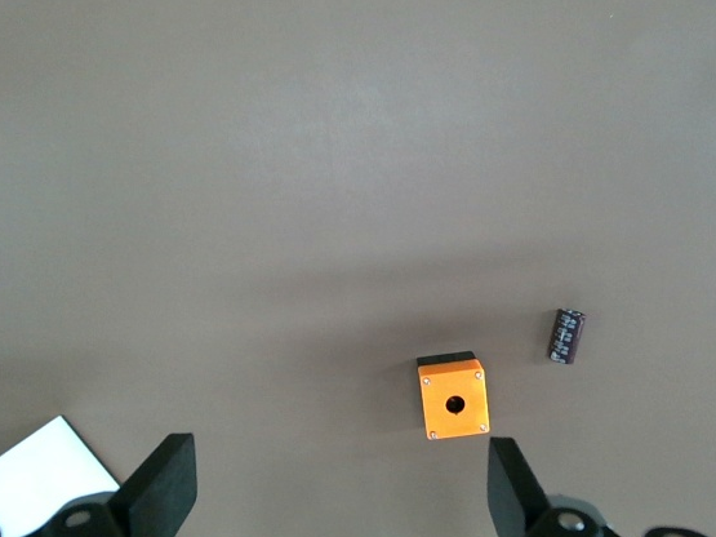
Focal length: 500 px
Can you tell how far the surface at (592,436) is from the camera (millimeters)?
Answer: Its depth is about 625mm.
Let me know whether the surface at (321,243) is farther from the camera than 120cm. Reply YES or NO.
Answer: NO
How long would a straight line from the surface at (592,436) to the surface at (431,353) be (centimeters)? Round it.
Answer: I get 24cm.
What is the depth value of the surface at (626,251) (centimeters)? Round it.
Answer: The depth is 58cm.
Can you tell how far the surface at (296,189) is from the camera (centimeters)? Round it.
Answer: The depth is 59cm.
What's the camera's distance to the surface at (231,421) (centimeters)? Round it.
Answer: The surface at (231,421) sits about 64cm away.
